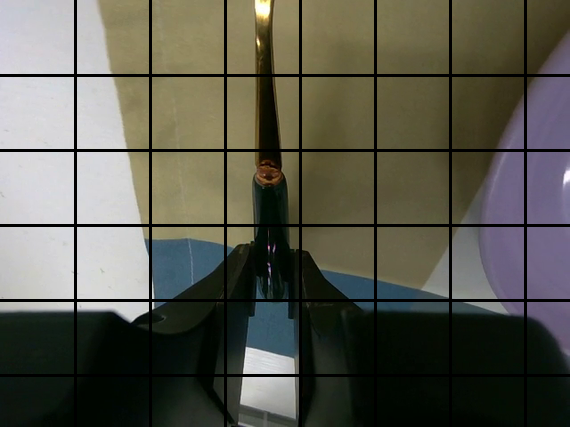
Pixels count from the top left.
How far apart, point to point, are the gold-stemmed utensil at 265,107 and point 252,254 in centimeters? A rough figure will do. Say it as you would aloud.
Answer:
Six centimetres.
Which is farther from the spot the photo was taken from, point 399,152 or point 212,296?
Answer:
Point 399,152.
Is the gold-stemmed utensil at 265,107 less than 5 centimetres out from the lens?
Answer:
No.
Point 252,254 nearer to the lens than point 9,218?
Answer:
Yes.
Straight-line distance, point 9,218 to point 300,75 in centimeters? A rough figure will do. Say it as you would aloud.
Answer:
Twenty-one centimetres.
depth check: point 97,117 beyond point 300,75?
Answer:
Yes.
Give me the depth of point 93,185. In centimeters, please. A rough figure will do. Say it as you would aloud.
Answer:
Eighteen centimetres.
